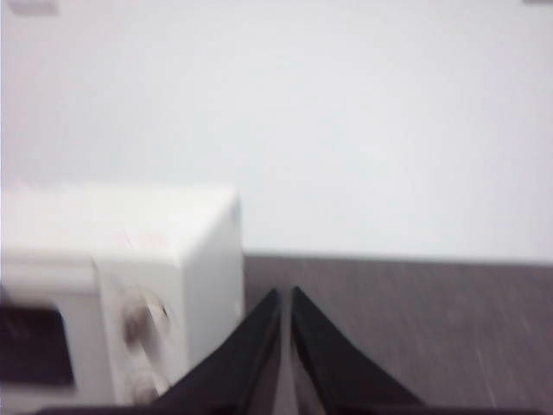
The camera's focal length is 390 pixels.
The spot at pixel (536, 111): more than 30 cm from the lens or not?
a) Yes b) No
a
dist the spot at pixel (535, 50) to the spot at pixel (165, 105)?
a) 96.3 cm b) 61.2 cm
b
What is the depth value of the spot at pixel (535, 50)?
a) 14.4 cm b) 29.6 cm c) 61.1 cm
c
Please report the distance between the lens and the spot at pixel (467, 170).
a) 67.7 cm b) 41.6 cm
a
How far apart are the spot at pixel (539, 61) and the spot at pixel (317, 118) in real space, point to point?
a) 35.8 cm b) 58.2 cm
a
